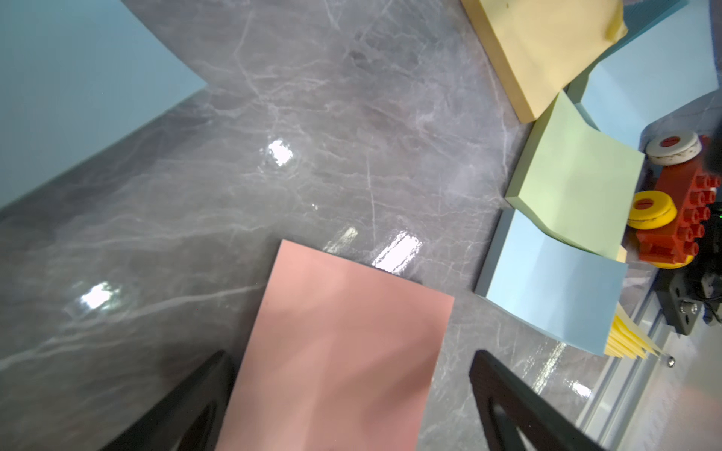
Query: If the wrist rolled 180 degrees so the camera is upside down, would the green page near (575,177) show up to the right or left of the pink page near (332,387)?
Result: Left
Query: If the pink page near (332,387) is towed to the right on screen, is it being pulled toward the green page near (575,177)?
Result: Yes
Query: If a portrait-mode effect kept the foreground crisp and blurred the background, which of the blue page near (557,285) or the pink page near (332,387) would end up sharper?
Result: The pink page
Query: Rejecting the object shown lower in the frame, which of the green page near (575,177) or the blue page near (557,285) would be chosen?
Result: The green page
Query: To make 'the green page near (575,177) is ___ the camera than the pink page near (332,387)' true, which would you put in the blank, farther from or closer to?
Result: Farther from
